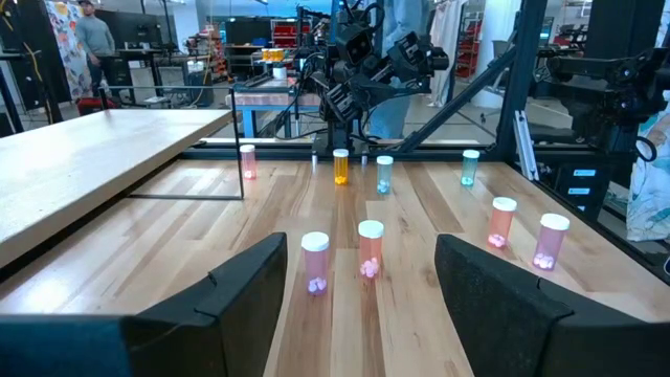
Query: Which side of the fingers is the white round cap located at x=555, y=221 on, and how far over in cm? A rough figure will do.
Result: 23 cm to the right.
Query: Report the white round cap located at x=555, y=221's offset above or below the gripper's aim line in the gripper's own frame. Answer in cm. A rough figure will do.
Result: 10 cm down.
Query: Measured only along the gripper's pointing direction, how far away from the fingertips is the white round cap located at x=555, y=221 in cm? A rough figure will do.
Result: 24 cm.
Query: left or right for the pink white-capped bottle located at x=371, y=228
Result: Right.
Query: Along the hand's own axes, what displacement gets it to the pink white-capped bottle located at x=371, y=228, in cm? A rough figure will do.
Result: 2 cm to the right, 11 cm down, 23 cm forward.
